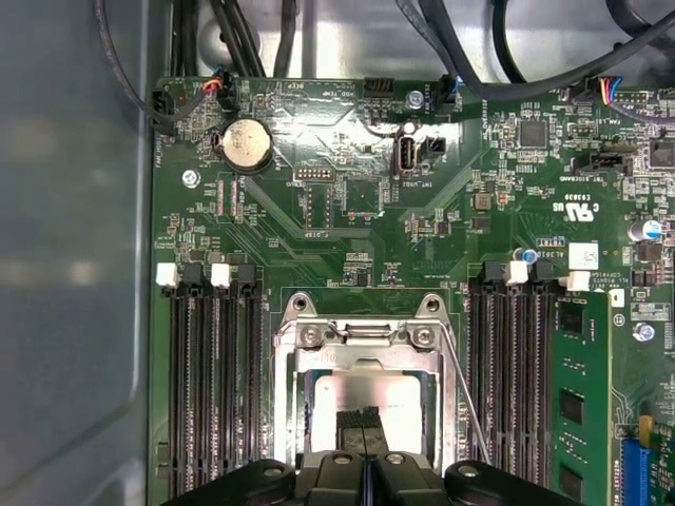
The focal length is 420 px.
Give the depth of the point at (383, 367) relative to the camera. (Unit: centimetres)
16.9 centimetres

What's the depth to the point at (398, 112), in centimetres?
17.9 centimetres

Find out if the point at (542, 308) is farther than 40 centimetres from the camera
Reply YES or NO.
NO

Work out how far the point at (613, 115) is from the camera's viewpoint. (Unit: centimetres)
18.2 centimetres

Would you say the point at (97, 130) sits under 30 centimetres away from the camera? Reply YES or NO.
YES

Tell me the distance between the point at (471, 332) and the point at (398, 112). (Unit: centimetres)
9.9 centimetres

